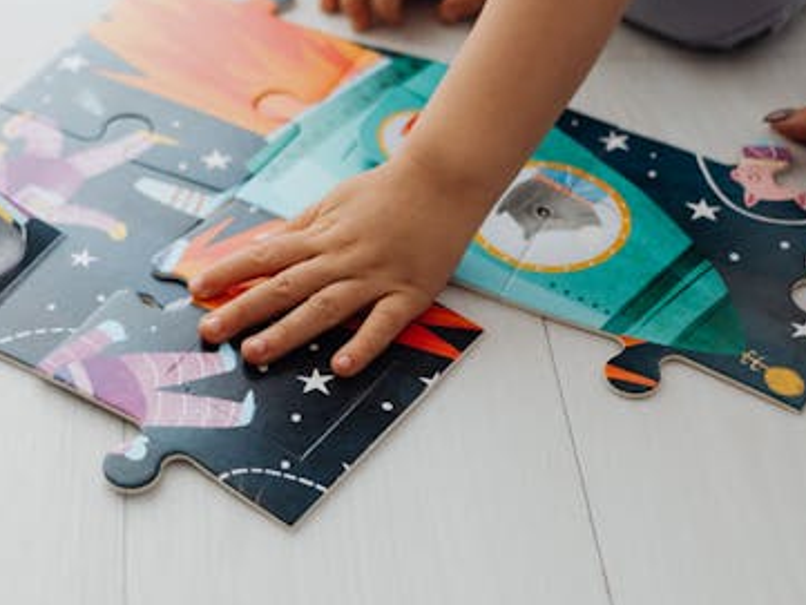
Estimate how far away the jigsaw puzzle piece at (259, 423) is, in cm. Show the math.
Edges: (40, 365), (432, 387)
True size ≈ 22.1 cm
Size in the image = √((432 − 40)² + (387 − 365)²) = 393 px
Focal length ≈ 1390 px
Depth = focal length × true size / size in the image = 1390 × 22.1 / 393 = 78.2 cm
